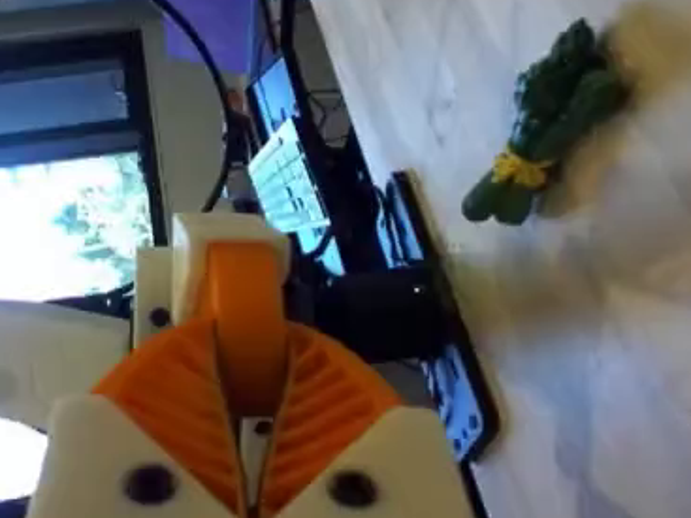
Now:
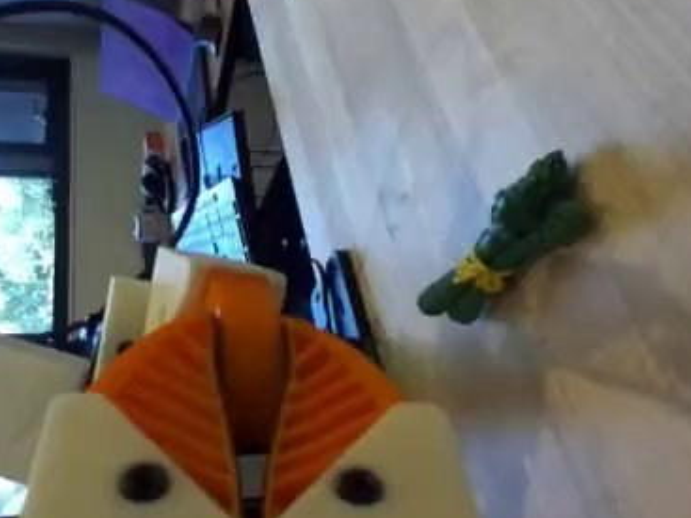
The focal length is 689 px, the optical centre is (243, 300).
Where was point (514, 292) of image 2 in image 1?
[560, 183]
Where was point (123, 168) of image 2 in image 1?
[204, 129]
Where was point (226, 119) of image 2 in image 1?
[279, 62]
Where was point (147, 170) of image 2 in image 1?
[227, 127]
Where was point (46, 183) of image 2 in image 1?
[137, 157]
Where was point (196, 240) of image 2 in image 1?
[270, 187]
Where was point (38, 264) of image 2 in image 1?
[145, 238]
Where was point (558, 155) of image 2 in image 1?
[581, 24]
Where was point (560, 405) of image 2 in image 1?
[617, 297]
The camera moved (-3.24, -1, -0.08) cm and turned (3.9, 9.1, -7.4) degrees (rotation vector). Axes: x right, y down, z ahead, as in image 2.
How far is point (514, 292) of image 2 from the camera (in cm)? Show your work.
Match in image 1: (560, 183)
Lens distortion: small
Without the rotation = (560, 183) rotated by (-3.9, -9.1, 7.4) degrees = (442, 268)
Shift in x = 442 - 514 = -72 px
Pixels from centre = 442 - 243 = 199 px
Depth = (focal length · move right - pixels from centre · move ahead) / shift = (689 · (-3.24) - 199 · (-0.08)) / (-72) = (-2232.36 - (-15.92)) / (-72) = -2216.44 / (-72) = 30.8 cm
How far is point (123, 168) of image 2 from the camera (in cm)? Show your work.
Match in image 1: (204, 129)
Lens distortion: small
Without the rotation = (204, 129) rotated by (-3.9, -9.1, 7.4) degrees = (114, 165)
Shift in x = 114 - 123 = -9 px, too small to triangulate
Depth ≈ 302.5 cm
